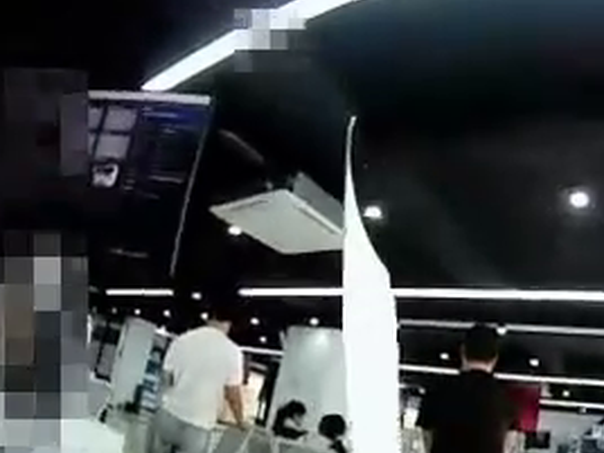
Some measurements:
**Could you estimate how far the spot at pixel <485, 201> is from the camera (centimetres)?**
~336.2 centimetres

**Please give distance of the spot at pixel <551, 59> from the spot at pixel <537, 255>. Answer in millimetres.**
~2090 millimetres

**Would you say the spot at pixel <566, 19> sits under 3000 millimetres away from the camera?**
yes

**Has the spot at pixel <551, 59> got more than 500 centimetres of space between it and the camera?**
no

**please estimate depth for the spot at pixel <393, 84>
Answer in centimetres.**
~272.7 centimetres

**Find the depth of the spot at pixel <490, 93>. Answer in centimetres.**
~251.8 centimetres

